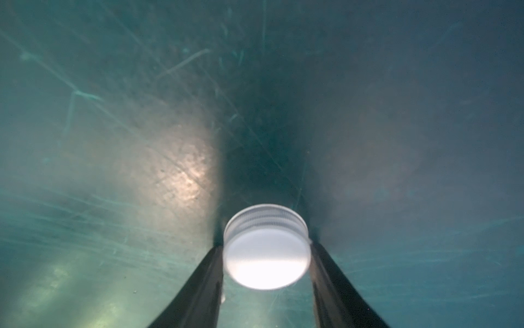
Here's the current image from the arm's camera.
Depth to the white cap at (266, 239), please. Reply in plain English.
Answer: From the viewpoint of this photo, the white cap at (266, 239) is 0.075 m away.
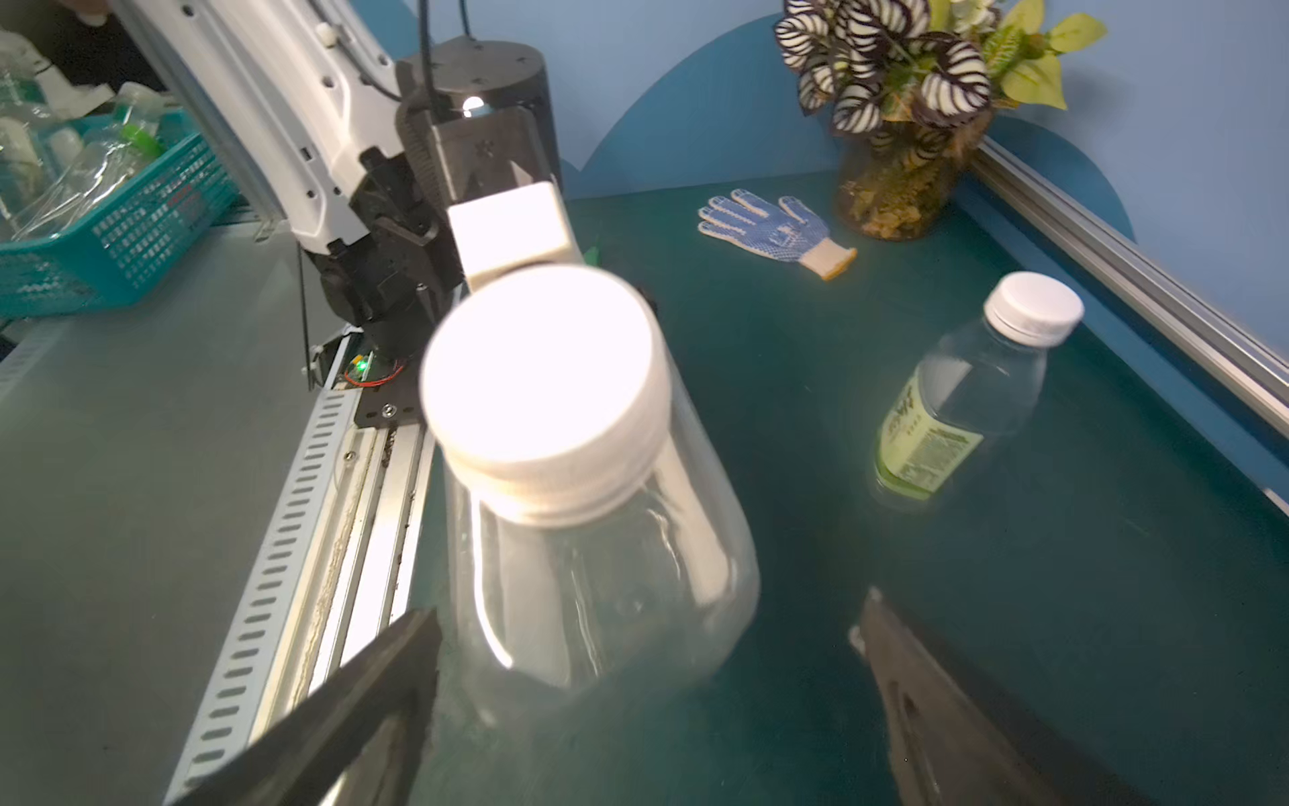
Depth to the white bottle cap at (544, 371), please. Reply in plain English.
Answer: From the viewpoint of this photo, the white bottle cap at (544, 371) is 0.068 m away.
